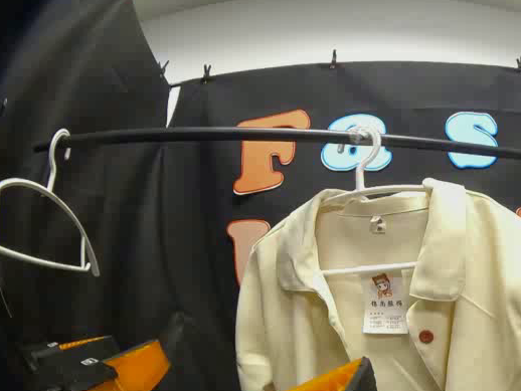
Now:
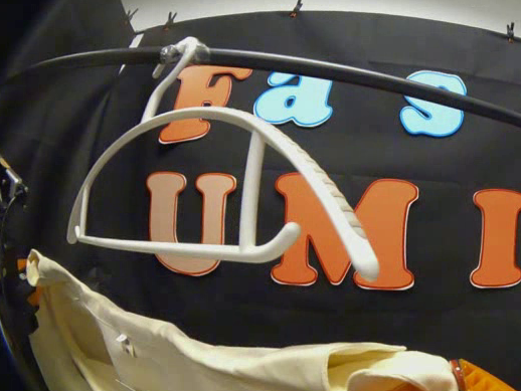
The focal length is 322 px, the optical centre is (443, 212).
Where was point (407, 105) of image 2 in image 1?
[451, 143]
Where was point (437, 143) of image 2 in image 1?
[481, 172]
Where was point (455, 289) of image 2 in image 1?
hidden
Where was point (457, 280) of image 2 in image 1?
hidden
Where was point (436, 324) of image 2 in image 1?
hidden
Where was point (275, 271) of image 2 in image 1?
hidden
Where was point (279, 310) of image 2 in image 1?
hidden
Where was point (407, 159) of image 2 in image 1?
hidden
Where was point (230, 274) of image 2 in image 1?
hidden
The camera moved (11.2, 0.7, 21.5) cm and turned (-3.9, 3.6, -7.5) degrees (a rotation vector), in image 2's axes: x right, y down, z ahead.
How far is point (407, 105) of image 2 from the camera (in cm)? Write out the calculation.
Same point in image 1: (451, 143)
Lens distortion: too large to triangulate
Depth by eye ≈ 94.6 cm
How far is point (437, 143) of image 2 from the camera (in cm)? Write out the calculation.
Same point in image 1: (481, 172)
Lens distortion: too large to triangulate
Depth by eye ≈ 93.8 cm
